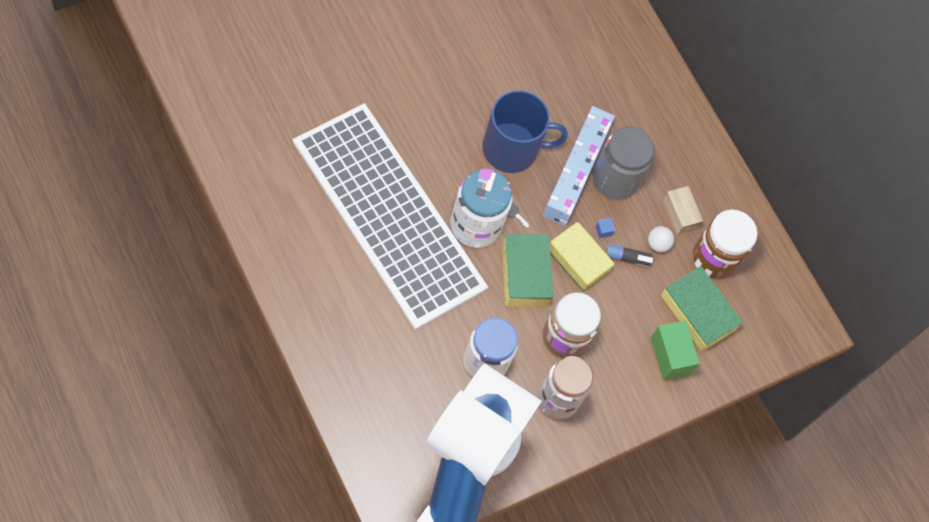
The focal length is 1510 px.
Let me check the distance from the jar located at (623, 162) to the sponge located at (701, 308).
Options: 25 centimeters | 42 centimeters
25 centimeters
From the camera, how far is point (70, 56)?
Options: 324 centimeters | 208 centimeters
324 centimeters
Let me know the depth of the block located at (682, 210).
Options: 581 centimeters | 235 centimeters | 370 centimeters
235 centimeters
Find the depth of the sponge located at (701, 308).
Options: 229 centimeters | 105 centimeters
229 centimeters
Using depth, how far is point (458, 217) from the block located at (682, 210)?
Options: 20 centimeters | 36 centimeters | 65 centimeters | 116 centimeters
36 centimeters
